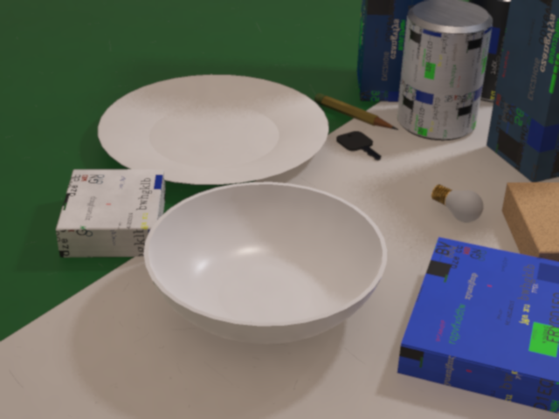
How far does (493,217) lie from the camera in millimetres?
710

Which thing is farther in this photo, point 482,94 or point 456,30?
point 482,94

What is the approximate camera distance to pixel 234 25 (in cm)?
103.6

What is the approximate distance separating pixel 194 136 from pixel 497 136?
270mm

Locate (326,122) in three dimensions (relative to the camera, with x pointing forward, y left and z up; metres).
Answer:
(0.808, -0.042, 0.079)

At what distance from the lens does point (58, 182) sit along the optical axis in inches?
29.27

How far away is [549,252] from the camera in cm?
62.5

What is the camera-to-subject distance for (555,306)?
0.58m

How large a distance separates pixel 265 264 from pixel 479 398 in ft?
0.60

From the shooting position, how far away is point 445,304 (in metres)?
0.58

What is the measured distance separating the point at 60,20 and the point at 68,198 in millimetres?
433

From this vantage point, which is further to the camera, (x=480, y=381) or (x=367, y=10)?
(x=367, y=10)

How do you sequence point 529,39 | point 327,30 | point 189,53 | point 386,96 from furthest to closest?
point 327,30, point 189,53, point 386,96, point 529,39

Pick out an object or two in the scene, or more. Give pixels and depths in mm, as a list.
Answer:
- box [110, 212]: 660 mm
- bulb [459, 202]: 690 mm

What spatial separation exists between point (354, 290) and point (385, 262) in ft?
0.12

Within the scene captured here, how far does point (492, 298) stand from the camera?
0.59 meters

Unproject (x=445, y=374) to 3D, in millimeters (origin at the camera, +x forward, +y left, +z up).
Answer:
(549, -103, -102)

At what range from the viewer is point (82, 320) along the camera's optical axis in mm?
598
